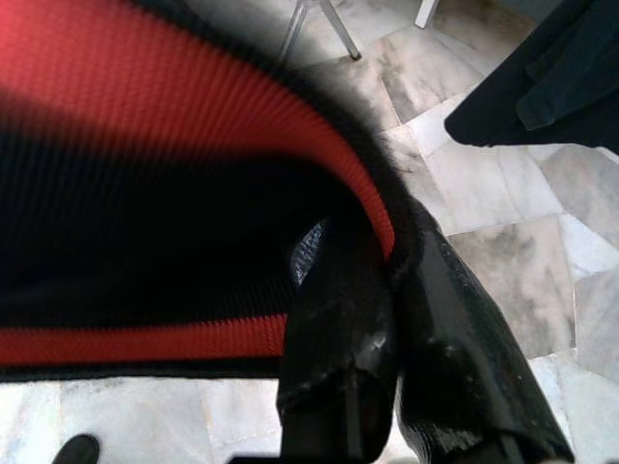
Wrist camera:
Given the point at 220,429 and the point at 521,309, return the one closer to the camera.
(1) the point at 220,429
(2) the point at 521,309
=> 1
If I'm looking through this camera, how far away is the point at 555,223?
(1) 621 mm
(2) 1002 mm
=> 2
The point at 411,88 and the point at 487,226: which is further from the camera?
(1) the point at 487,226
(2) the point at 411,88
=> 2
